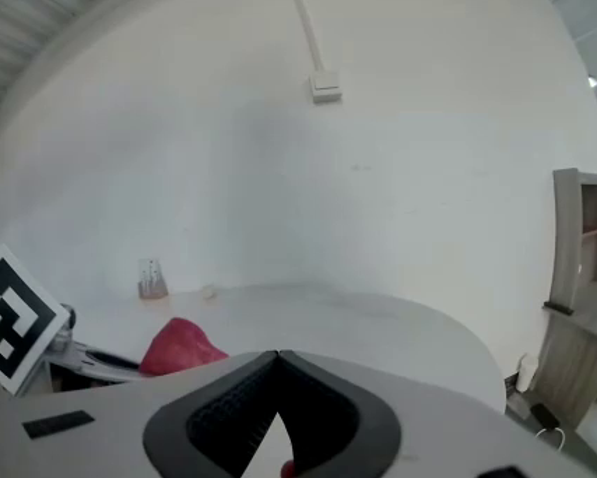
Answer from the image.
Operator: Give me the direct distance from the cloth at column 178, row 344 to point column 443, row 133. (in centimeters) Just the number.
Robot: 85.0
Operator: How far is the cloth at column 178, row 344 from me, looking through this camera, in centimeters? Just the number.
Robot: 18.2
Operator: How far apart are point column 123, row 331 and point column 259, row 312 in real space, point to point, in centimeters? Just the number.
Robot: 36.5
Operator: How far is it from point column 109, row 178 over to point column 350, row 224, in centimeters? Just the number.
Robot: 88.9
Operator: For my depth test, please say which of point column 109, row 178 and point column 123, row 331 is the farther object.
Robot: point column 109, row 178
